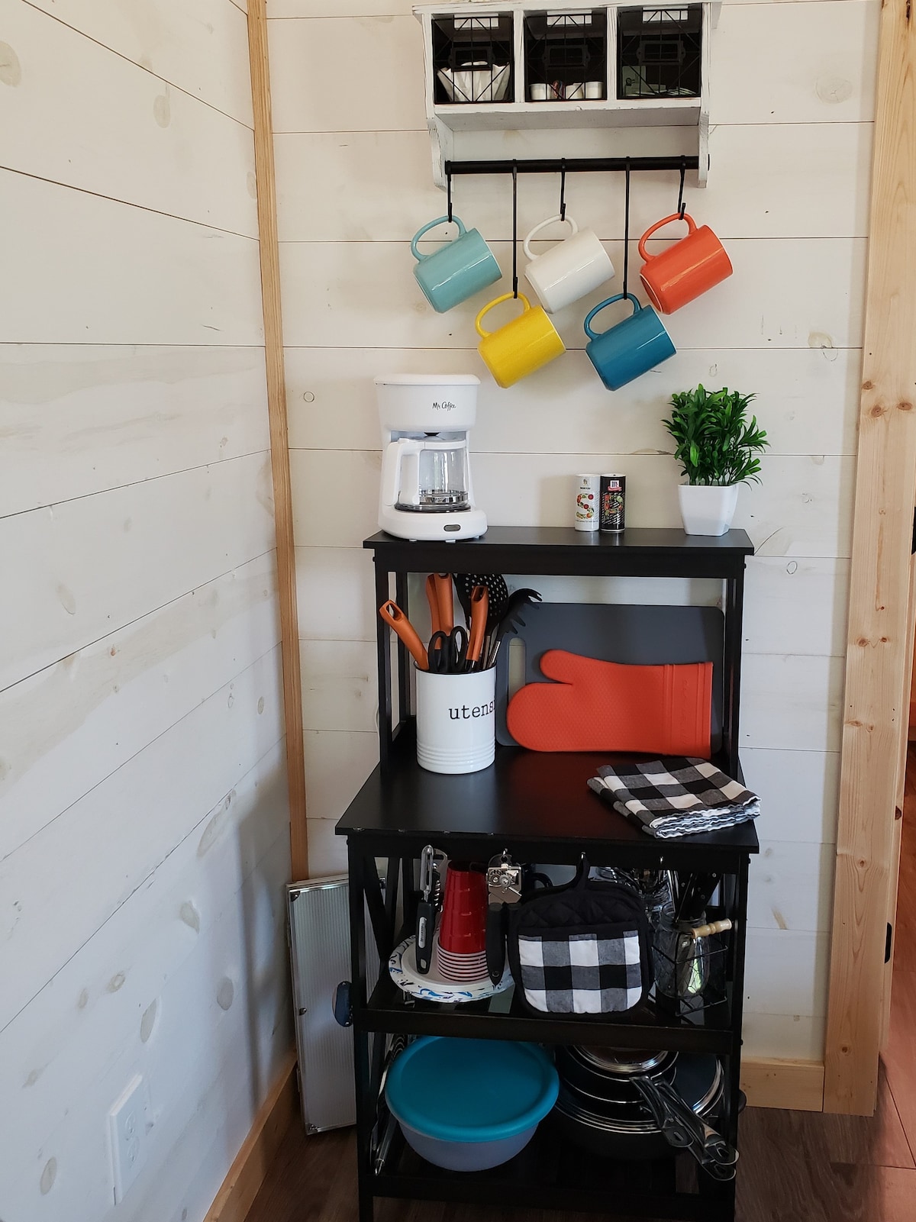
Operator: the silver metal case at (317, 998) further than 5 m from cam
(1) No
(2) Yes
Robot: (1)
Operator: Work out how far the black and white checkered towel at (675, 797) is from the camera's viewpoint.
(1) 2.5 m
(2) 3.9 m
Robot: (1)
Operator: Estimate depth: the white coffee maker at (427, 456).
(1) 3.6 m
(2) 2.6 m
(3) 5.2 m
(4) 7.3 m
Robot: (2)
